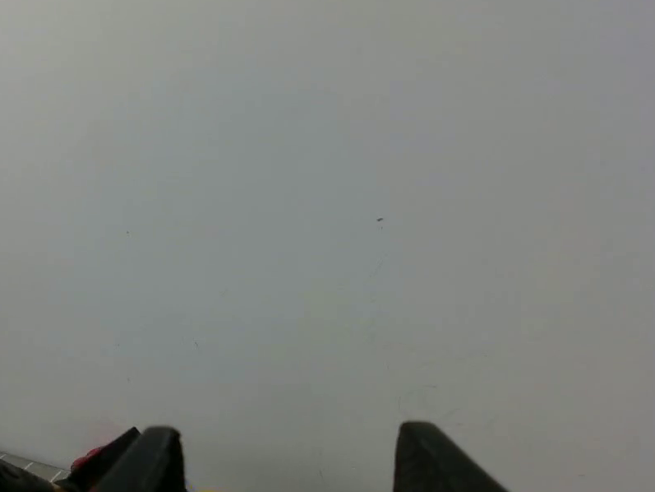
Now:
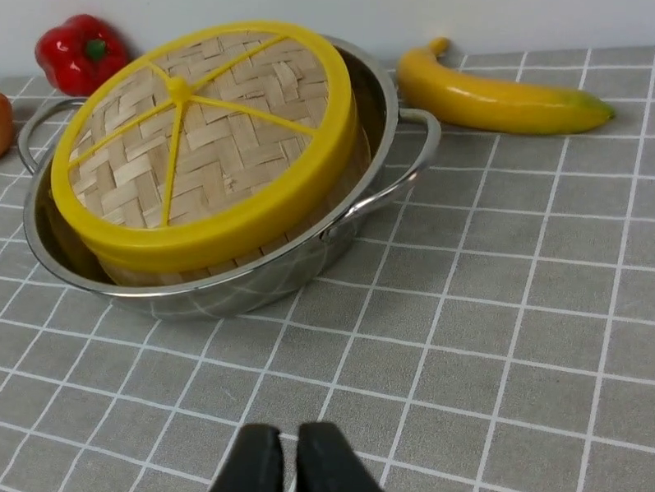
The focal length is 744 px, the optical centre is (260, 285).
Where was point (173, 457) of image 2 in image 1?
out of view
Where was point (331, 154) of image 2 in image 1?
out of view
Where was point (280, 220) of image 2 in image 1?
out of view
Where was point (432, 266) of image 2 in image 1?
out of view
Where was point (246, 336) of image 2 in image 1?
out of view
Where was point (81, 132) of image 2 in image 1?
out of view
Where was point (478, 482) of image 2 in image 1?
out of view
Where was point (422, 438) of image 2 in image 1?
out of view
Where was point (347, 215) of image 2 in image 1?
out of view
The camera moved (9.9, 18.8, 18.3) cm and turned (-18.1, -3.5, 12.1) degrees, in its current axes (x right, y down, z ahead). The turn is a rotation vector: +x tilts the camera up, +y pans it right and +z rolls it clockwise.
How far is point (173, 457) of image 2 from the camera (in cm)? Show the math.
In image 1: out of view, so can't triangulate
Depth by eye ≈ 46.9 cm
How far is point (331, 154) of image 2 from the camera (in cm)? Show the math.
In image 1: out of view, so can't triangulate
Depth by eye ≈ 47.7 cm
